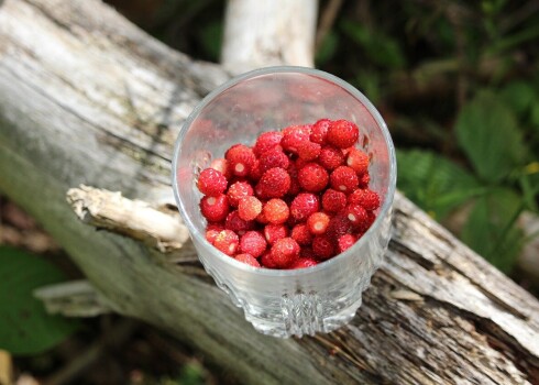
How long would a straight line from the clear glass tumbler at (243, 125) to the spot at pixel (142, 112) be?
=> 47 mm
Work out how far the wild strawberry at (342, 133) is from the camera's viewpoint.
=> 357 mm
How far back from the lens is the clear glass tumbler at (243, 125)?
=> 392 mm
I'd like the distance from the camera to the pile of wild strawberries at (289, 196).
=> 369 mm
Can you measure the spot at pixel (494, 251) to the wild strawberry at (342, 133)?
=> 133 mm
